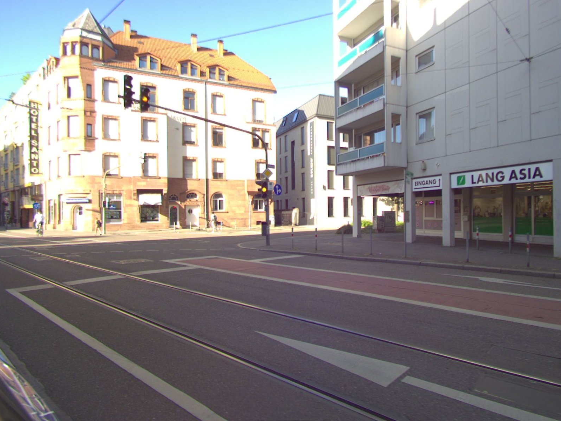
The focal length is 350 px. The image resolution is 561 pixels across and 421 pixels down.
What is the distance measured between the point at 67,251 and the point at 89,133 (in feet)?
72.8

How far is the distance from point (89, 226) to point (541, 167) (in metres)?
35.1

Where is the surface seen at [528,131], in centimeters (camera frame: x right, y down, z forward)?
(870, -270, 1186)

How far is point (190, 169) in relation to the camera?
37.8 metres

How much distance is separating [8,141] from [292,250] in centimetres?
5385

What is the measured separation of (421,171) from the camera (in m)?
16.4

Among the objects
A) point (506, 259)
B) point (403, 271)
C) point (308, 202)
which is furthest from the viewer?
point (308, 202)

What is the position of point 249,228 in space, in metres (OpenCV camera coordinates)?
(-3.21, 1.87, 36.76)

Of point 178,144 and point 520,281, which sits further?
point 178,144

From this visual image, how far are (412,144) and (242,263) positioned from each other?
1070cm

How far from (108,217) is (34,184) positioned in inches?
529

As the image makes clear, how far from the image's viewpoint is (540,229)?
50.8ft

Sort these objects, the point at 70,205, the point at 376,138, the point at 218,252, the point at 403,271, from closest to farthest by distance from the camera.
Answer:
the point at 403,271, the point at 218,252, the point at 376,138, the point at 70,205

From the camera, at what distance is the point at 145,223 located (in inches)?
1418

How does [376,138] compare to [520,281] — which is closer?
[520,281]

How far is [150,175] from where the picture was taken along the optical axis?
116ft

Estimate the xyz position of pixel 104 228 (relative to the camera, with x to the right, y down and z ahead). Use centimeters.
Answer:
(-1559, 155, 3175)

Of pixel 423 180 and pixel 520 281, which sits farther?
pixel 423 180

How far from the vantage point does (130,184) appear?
3528cm

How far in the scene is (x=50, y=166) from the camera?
125 feet

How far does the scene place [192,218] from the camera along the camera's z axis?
124 feet

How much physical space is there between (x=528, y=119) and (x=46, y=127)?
4317 cm

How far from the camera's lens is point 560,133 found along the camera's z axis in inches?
430
